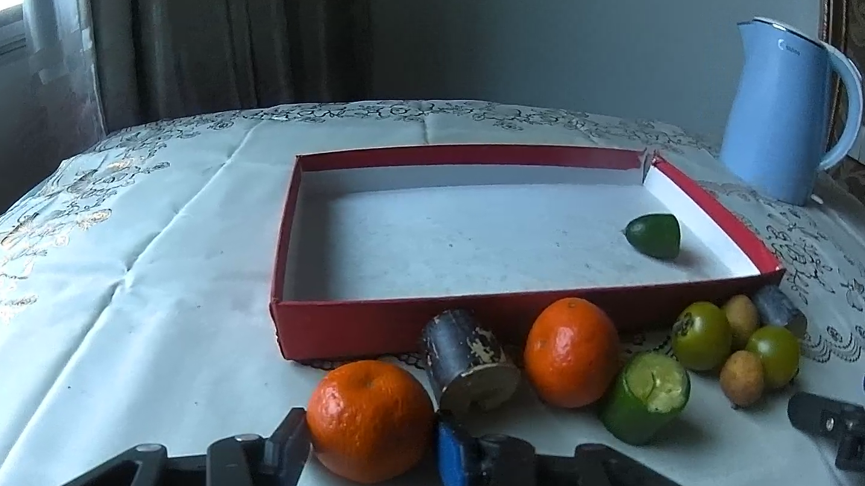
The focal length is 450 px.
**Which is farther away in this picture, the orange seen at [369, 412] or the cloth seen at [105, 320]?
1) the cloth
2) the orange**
1)

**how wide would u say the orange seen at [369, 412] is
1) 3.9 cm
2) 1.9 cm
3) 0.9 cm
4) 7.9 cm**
1)

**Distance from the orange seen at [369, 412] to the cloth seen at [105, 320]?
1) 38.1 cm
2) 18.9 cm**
2)

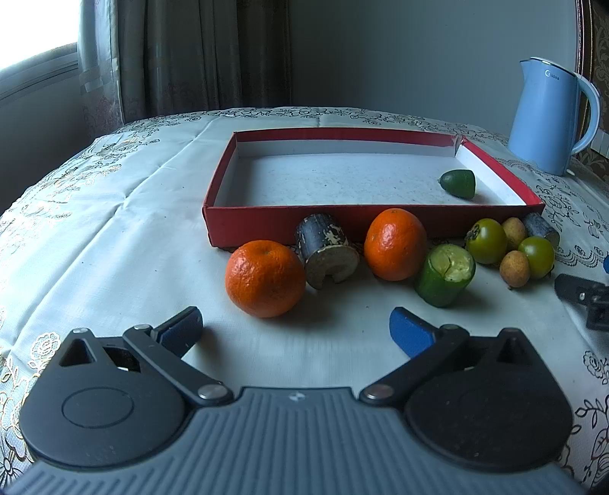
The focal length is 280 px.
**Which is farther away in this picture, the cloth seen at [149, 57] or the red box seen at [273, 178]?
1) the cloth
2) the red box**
1)

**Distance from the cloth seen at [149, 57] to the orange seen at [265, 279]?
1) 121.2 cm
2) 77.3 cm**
2)

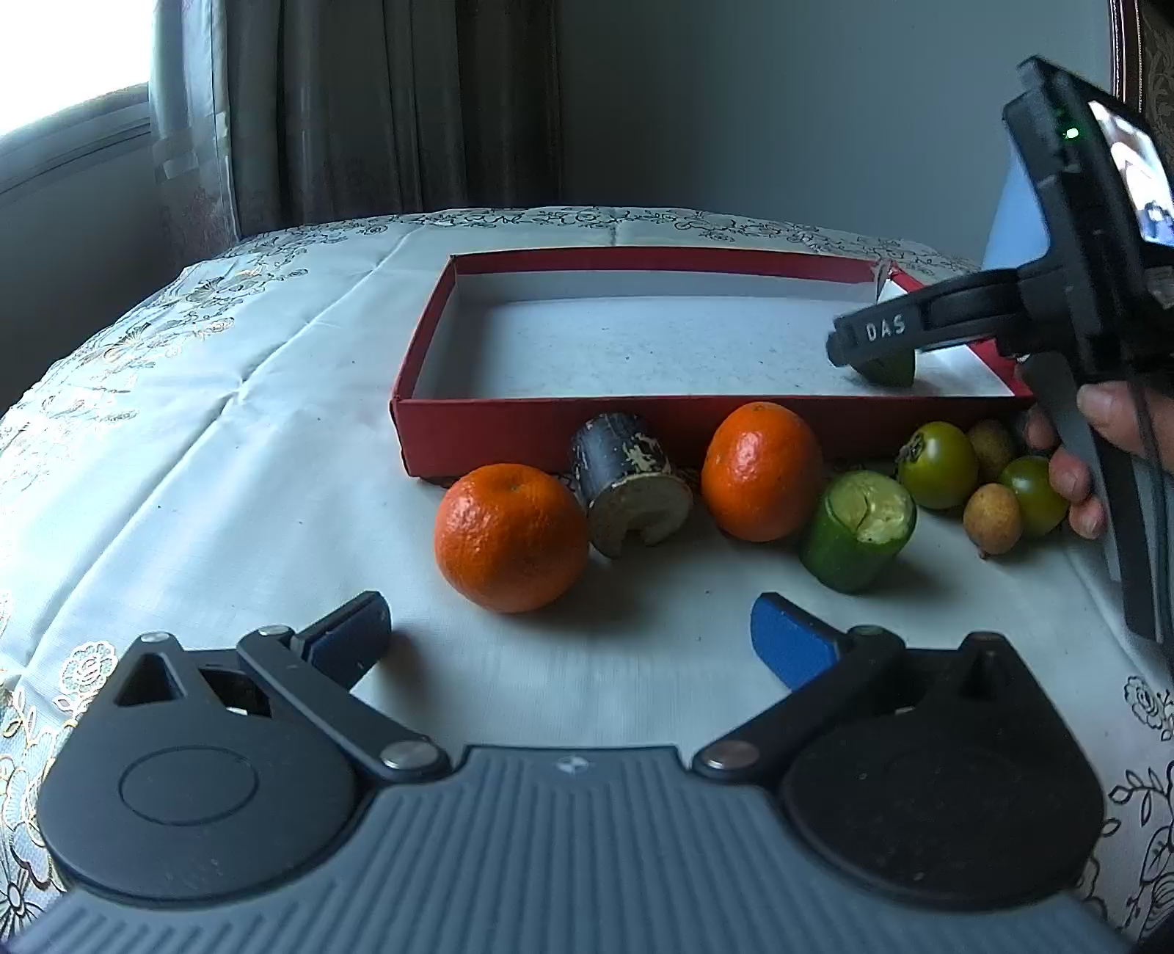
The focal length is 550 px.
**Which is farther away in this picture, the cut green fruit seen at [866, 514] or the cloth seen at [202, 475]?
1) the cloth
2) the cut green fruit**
1)

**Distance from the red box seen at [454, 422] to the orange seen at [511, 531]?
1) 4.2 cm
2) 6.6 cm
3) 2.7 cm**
2)

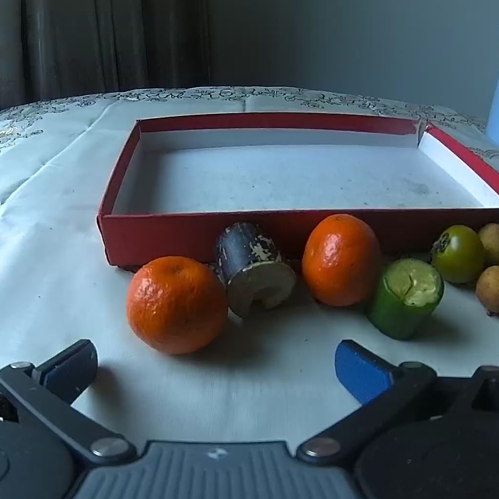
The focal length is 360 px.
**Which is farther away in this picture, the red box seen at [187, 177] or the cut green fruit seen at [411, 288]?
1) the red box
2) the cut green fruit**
1)

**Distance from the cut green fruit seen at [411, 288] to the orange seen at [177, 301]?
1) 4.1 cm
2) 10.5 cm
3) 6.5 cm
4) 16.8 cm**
2)

